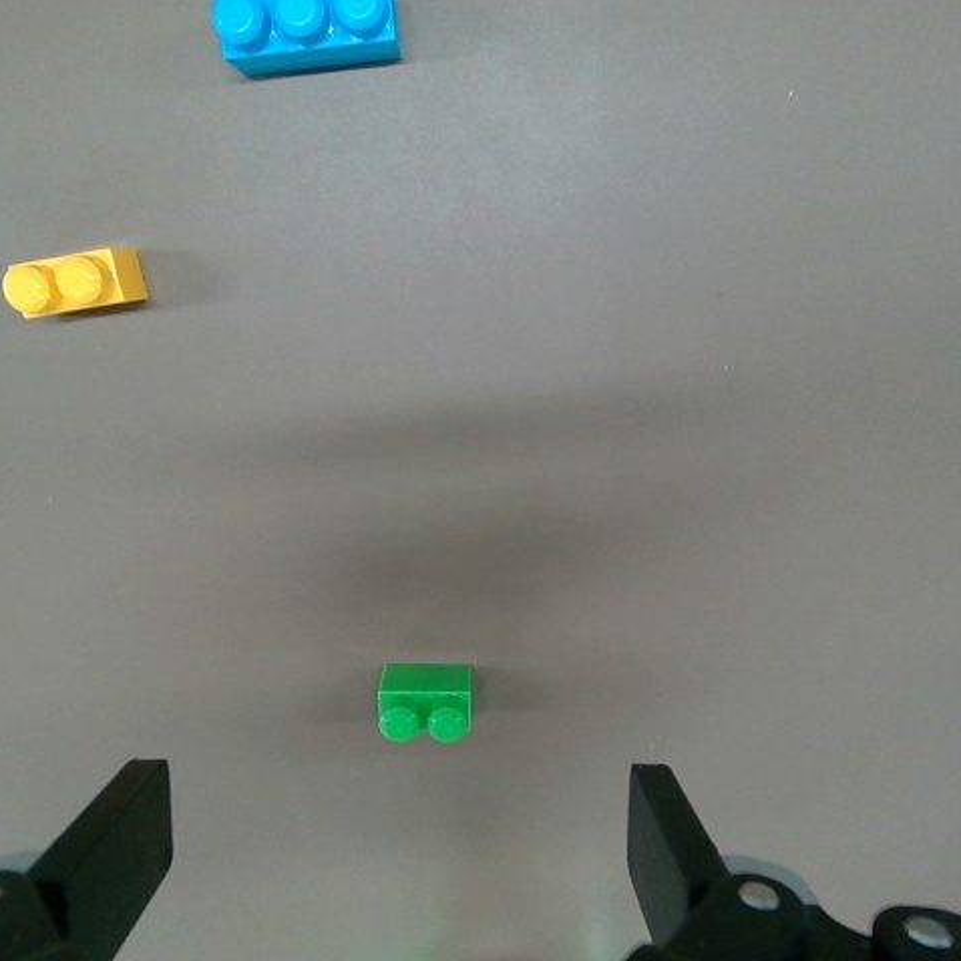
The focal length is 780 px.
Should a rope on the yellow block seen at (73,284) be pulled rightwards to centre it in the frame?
yes
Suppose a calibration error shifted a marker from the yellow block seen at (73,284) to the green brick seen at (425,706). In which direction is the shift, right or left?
right
